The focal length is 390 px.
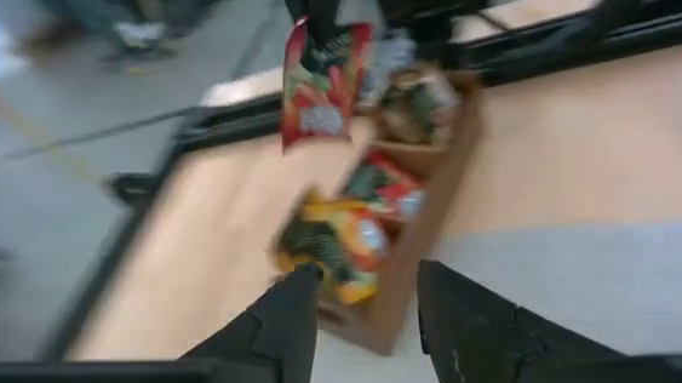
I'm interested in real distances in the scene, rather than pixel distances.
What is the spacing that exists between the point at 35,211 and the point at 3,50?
3637 millimetres

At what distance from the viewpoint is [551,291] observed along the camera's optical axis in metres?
0.258

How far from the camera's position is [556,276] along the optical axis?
26.4cm

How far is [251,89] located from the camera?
63.0cm

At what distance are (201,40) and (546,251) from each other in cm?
415.1

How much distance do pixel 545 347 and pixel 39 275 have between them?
2.598 metres

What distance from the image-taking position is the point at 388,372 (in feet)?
0.844

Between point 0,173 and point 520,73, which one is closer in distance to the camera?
point 520,73

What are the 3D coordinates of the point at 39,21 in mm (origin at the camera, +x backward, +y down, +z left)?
(-4950, -2205, 3910)

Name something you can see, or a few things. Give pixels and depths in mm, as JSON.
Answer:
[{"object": "tray", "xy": [402, 308], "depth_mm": 277}]

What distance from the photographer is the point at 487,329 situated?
0.067 meters

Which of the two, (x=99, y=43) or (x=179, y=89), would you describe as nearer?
(x=179, y=89)

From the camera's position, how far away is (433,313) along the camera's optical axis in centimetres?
9.1

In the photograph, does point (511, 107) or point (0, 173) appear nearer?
point (511, 107)

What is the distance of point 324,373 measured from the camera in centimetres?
27.1

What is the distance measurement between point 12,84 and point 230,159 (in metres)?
6.411

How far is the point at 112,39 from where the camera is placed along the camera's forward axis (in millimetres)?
4092

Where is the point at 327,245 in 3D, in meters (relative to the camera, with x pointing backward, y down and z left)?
(-0.256, 0.035, 0.009)
